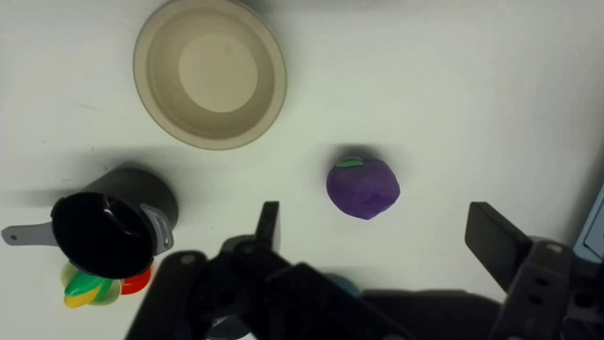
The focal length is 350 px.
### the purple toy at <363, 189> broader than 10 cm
No.

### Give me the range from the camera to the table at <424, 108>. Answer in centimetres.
40.5 cm.

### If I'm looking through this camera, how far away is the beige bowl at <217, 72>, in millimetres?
387 mm.

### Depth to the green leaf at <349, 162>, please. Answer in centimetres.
39.8 cm.

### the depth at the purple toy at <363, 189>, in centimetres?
37.7 cm.

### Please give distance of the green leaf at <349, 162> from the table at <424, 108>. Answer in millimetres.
109 mm.

